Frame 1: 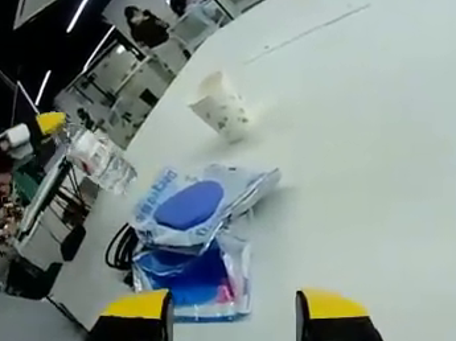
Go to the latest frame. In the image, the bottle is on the left.
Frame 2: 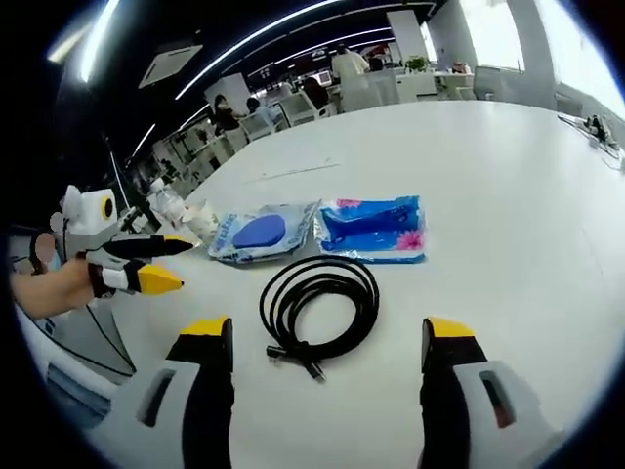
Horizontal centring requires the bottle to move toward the right.
